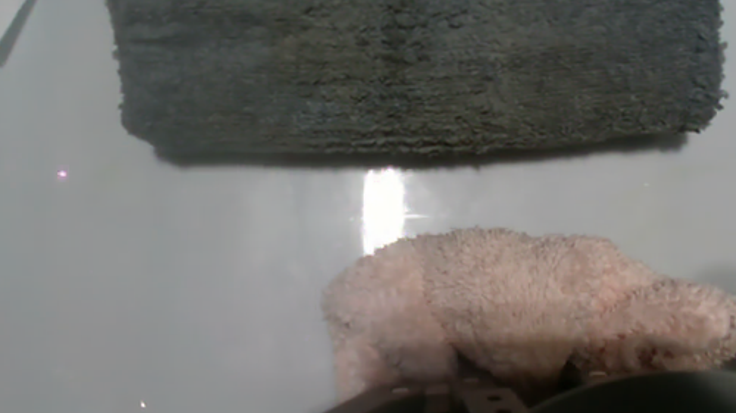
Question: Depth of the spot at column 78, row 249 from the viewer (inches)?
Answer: 9.5 inches

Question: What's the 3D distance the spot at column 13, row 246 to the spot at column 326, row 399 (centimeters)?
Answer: 12.3 centimeters

